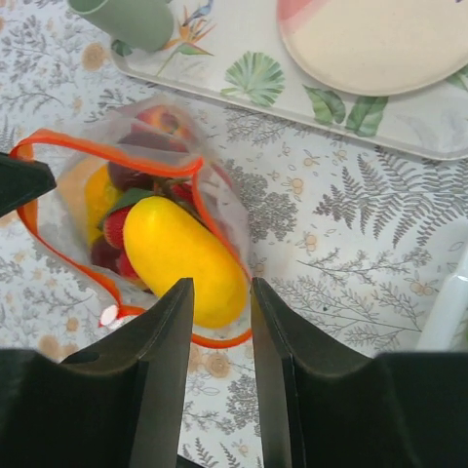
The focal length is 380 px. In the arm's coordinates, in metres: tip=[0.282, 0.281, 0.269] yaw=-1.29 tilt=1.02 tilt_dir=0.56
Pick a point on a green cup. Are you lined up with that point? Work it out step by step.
Green cup: at (128, 19)
Spot straight below the gripper: (333, 278)
Offset right in the picture ≈ -0.187 m
Offset up in the picture ≈ 0.271 m
Picture right, in the arm's axes = (cos(yaw), sin(yaw)) = (cos(-1.29), sin(-1.29)) = (0.277, -0.961)
Picture up, in the arm's axes = (-sin(yaw), cos(yaw)) = (0.961, 0.277)
Move = offset right × picture right + offset up × picture up = -0.187 × (0.277, -0.961) + 0.271 × (0.961, 0.277) = (0.209, 0.255) m
Goal = tip + move = (0.282, 0.281) + (0.209, 0.255) = (0.491, 0.536) m
Distance to move = √(0.209² + 0.255²) = 0.330 m
Lined up (within 0.02 m)? 0.330 ≥ 0.02, so no
